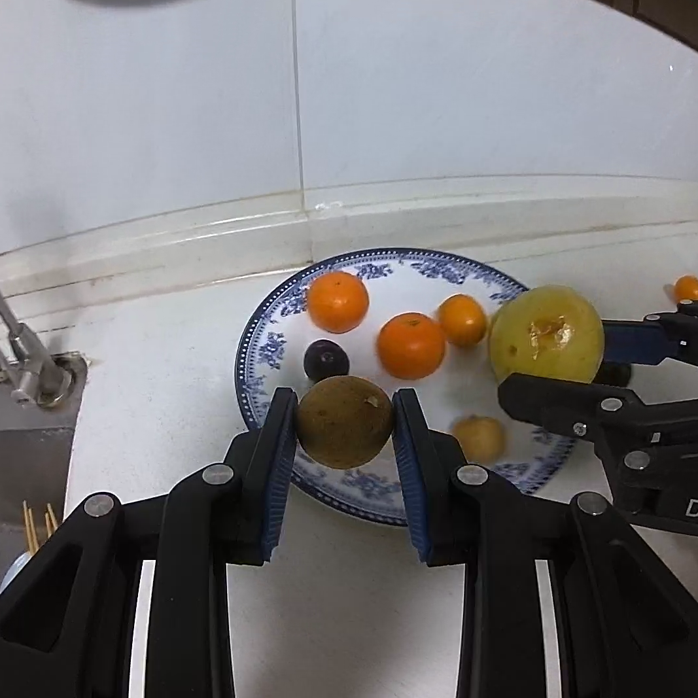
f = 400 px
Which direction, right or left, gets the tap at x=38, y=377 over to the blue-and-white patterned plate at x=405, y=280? Right.
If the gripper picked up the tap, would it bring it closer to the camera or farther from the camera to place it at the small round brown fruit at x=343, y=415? Closer.
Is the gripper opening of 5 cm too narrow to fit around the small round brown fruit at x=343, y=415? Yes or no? No.
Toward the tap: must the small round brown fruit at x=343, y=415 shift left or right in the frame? Left.
